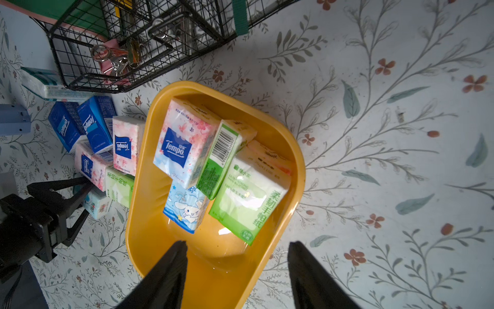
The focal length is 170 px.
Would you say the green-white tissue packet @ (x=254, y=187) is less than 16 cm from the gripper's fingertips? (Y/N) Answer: Y.
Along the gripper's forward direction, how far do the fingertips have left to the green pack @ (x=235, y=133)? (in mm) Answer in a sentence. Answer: The approach depth from the fingertips to the green pack @ (x=235, y=133) is about 88 mm.
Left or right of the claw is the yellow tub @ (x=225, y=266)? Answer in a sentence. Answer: For alignment with the yellow tub @ (x=225, y=266), the direction of travel is left.
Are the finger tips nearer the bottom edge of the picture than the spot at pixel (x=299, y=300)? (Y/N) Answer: N.
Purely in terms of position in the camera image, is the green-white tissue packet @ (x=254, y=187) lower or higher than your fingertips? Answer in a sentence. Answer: The green-white tissue packet @ (x=254, y=187) is higher in the camera image.
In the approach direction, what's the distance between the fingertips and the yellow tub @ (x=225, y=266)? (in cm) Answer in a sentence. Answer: Ignoring sideways offset, the yellow tub @ (x=225, y=266) is ahead of the fingertips along the gripper's axis by 9.7 cm.
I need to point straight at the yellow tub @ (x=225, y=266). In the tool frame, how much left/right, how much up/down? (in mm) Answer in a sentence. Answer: In the tool frame, pointing the fingers straight at the yellow tub @ (x=225, y=266) calls for a shift of 22 mm left and 171 mm down.
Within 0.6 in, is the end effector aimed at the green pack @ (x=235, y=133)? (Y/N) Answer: N.
